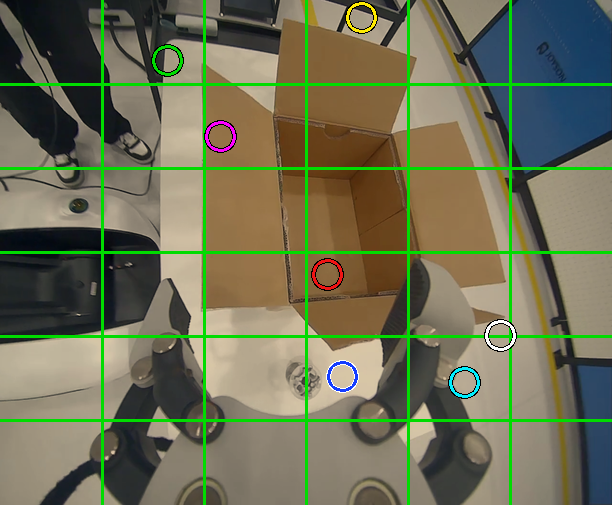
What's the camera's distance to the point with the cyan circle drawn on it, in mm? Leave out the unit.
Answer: 1288
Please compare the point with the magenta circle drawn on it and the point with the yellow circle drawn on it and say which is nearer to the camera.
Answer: point with the magenta circle drawn on it
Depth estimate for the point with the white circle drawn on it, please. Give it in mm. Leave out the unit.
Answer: 1453
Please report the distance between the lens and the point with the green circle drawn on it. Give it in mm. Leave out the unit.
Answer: 514
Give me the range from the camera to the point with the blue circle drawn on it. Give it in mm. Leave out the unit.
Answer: 464
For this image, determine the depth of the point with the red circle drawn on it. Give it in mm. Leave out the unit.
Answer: 498
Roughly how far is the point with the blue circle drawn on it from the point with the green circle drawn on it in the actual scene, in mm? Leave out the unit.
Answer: 815
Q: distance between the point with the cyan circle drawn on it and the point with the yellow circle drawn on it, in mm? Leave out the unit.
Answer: 2827
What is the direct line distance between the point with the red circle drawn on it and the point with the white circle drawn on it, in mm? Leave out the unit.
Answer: 1718
